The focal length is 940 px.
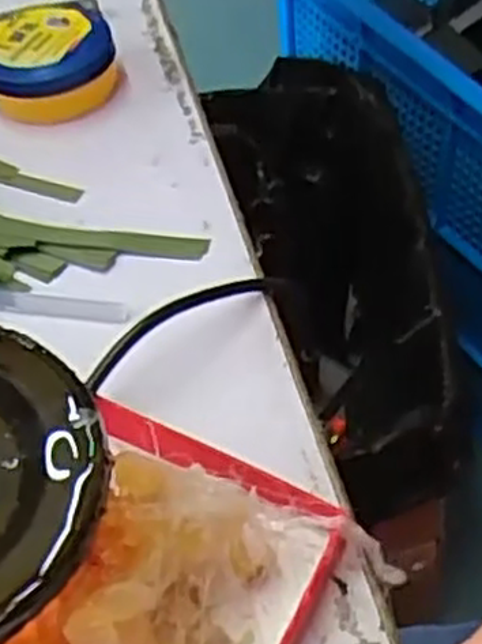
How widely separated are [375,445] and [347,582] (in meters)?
0.395

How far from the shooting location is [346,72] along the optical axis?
3.329 ft

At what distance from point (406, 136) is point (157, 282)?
65.2cm

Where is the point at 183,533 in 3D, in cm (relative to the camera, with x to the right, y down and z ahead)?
(-1.7, 6.4, 28.3)

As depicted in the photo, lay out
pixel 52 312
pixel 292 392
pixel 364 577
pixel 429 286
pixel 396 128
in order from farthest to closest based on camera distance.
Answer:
1. pixel 396 128
2. pixel 429 286
3. pixel 52 312
4. pixel 292 392
5. pixel 364 577

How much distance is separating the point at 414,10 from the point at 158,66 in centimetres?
85.6

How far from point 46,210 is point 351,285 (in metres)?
0.626

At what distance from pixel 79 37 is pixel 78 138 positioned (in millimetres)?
53

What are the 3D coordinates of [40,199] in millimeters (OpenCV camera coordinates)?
(-98, -60, 471)

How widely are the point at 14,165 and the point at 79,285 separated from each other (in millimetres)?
103

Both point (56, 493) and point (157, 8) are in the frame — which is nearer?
point (56, 493)

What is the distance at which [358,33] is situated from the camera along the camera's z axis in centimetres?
102.0

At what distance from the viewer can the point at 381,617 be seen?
31.2 centimetres

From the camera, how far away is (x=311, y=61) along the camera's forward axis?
3.343ft

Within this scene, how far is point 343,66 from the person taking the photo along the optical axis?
1028 millimetres

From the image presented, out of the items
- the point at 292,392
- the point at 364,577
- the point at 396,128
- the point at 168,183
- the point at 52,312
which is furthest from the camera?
the point at 396,128

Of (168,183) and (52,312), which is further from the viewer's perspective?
(168,183)

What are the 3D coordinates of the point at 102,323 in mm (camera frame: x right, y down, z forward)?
(-60, 1, 416)

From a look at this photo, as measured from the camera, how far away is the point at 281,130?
103.8 cm

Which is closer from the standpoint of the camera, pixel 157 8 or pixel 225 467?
pixel 225 467

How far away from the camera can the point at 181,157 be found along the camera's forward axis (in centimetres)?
48.7

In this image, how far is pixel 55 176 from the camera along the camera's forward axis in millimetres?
485

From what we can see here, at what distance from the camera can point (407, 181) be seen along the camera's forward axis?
0.873 metres
